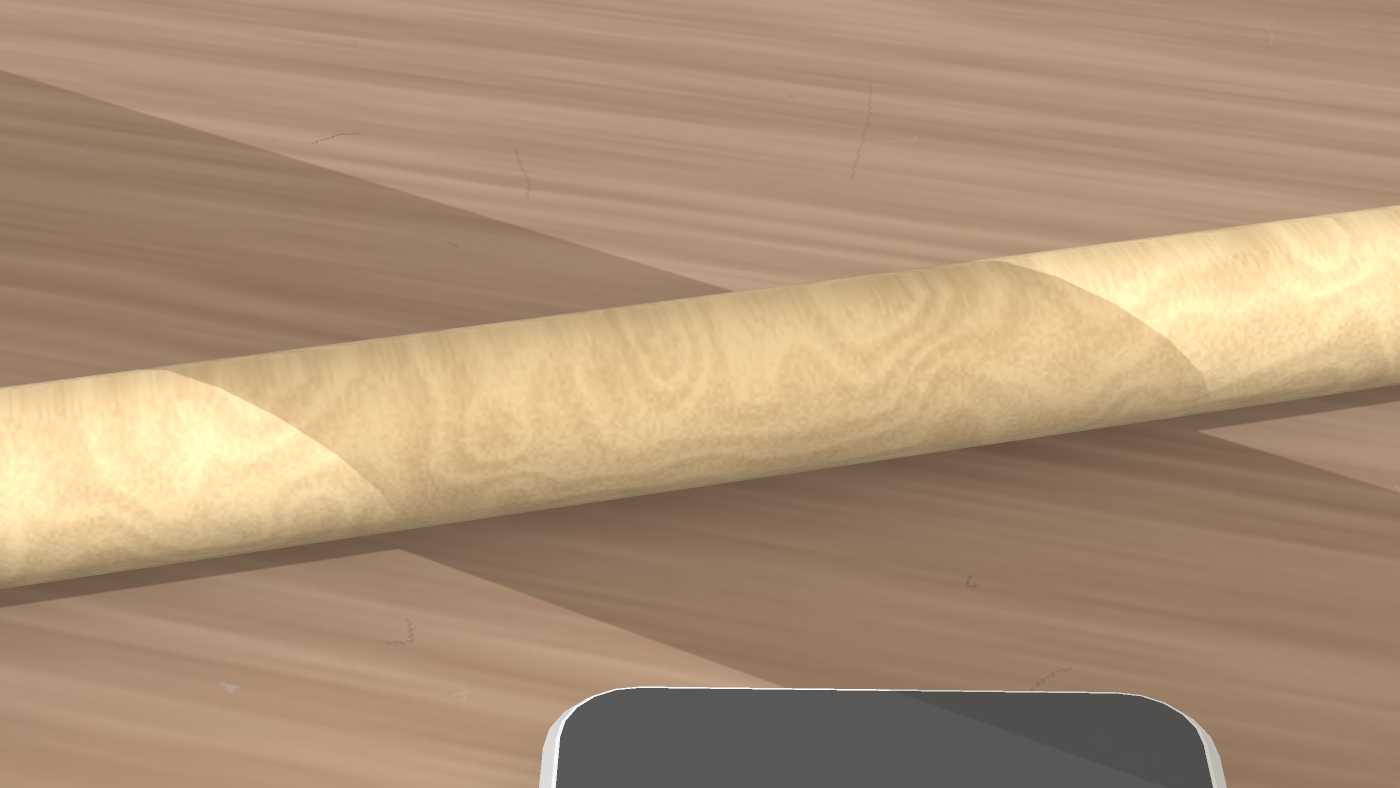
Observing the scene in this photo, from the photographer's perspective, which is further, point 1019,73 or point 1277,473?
point 1019,73

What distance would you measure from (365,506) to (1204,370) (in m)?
0.11

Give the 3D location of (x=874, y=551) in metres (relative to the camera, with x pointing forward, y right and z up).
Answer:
(0.337, 0.023, -0.020)

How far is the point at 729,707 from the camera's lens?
29.8 cm

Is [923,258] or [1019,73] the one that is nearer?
[923,258]

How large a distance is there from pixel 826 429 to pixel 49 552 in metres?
0.10

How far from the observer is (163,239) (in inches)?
15.88

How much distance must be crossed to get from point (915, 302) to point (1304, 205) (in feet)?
0.33

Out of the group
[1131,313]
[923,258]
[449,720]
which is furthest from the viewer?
[923,258]

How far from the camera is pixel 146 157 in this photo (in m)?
0.43

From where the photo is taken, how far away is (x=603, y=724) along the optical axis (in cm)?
29.6

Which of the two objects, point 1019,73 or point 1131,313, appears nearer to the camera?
point 1131,313

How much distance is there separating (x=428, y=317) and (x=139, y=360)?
42mm

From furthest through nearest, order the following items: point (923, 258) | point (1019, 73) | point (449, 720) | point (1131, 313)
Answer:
point (1019, 73), point (923, 258), point (1131, 313), point (449, 720)

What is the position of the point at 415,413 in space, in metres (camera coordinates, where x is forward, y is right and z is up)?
(0.325, -0.035, -0.002)

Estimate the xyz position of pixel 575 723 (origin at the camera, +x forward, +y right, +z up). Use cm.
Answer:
(29.6, -1.4, -3.7)

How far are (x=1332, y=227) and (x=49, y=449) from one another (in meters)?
0.17

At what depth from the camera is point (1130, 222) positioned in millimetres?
409

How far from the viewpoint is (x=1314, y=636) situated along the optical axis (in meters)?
0.32

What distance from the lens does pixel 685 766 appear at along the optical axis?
0.29m

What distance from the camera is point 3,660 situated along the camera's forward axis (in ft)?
1.04

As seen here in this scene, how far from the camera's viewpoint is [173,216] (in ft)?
1.34

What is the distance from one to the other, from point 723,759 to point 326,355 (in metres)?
0.08
